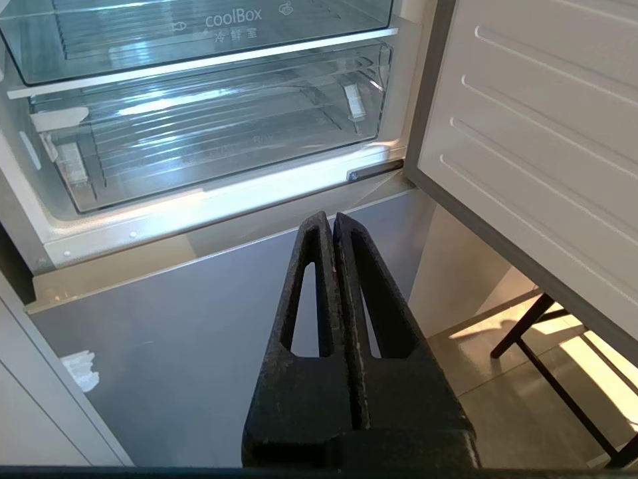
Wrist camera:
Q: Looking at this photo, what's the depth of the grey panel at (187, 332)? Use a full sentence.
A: From where the picture was taken, the grey panel at (187, 332) is about 619 millimetres away.
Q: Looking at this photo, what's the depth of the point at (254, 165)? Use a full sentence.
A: From where the picture was taken, the point at (254, 165) is about 588 millimetres away.
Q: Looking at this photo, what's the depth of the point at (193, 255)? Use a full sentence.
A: From where the picture was taken, the point at (193, 255) is about 546 millimetres away.
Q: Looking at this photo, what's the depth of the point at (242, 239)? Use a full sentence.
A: From where the picture was taken, the point at (242, 239) is about 568 millimetres away.
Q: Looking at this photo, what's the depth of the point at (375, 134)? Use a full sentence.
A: From where the picture was taken, the point at (375, 134) is about 658 millimetres away.
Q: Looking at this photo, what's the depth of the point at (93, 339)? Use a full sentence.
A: From where the picture was taken, the point at (93, 339) is about 539 millimetres away.
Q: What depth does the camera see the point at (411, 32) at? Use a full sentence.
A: The camera is separated from the point at (411, 32) by 566 millimetres.
